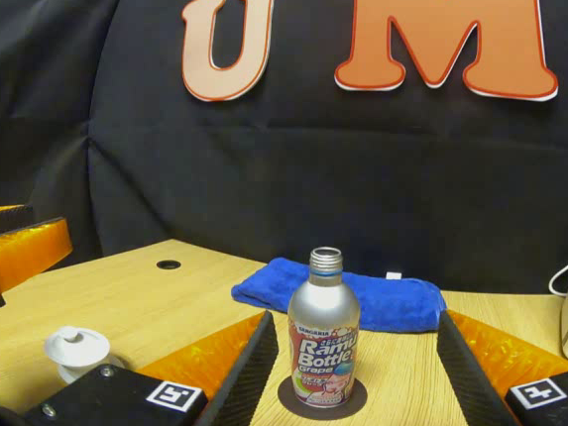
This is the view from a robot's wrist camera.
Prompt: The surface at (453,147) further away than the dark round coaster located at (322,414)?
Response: yes

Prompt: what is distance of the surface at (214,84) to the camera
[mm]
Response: 612 millimetres

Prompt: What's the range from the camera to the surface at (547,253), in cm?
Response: 42.0 centimetres

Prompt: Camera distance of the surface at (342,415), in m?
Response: 0.247 metres

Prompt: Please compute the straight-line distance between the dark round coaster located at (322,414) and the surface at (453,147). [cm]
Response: 45.7 centimetres

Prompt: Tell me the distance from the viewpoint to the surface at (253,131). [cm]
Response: 60.6 centimetres

